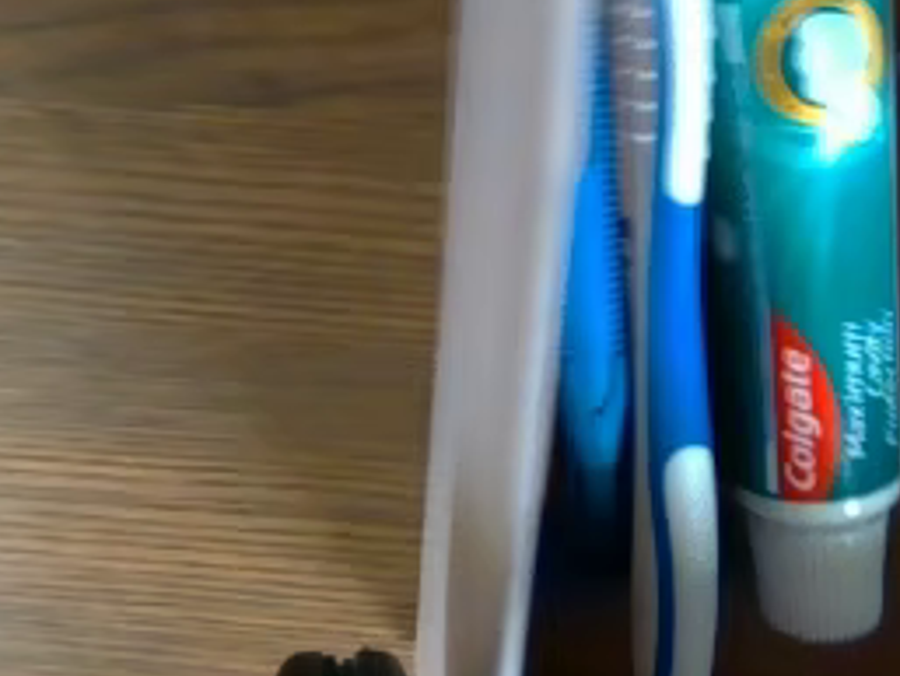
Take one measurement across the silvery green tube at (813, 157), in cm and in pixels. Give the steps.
True size ~ 2.1 cm
Edges: (711, 160), (893, 155)
Size in the image = sqrt((893 - 711)**2 + (160 - 155)**2) = 182 px
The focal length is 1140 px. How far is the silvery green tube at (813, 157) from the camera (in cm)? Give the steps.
Distance from the camera = focal length * true size / size in the image = 1140 * 2.1 / 182 = 13.2 cm
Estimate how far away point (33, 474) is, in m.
0.175
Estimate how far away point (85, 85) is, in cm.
15.6
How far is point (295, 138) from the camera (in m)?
0.157
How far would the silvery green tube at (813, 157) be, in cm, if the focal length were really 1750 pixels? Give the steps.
Distance from the camera = focal length * true size / size in the image = 1750 * 2.1 / 182 = 20.2 cm
